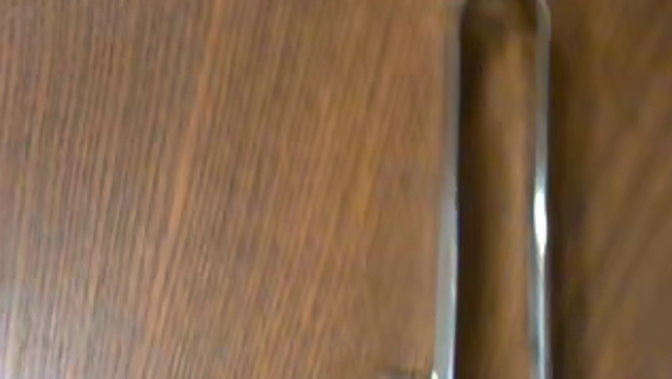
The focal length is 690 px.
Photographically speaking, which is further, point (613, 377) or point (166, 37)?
point (613, 377)

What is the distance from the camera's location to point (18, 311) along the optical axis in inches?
7.39

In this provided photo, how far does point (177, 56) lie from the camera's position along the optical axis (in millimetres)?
172

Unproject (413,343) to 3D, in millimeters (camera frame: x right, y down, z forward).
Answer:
(22, 43, 192)

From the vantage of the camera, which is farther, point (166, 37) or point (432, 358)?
point (432, 358)

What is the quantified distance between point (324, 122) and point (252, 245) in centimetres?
3.8

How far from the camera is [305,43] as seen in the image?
0.172 metres

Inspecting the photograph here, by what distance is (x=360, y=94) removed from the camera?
0.573ft

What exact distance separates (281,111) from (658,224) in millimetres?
106

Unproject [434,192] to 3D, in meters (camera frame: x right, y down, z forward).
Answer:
(0.026, 0.001, 0.181)

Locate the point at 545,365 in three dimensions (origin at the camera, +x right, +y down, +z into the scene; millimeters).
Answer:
(59, 49, 192)

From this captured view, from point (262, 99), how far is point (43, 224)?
0.066 meters

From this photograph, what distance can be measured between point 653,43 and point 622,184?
37 mm

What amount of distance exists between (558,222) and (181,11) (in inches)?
4.38

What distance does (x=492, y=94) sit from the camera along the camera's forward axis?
0.570 ft

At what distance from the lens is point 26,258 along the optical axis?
0.605 ft

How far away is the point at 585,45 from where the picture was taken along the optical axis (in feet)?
0.565

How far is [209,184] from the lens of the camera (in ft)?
0.590

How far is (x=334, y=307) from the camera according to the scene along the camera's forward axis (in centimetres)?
18.9

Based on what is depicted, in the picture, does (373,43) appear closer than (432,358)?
Yes

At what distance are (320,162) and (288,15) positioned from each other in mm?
38
